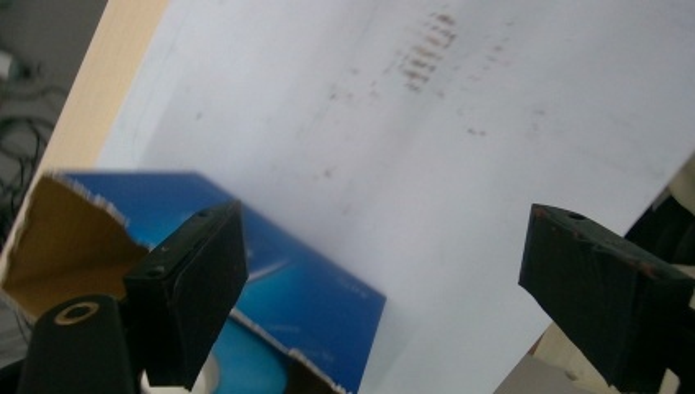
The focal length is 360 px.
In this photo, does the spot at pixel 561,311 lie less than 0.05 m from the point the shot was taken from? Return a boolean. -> false
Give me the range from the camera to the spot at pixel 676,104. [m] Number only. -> 0.299
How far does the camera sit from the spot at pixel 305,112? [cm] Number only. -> 36.0
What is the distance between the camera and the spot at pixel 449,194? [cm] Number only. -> 34.2
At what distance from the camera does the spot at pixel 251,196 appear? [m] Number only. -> 0.381
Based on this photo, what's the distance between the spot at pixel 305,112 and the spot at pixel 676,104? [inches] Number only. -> 12.8
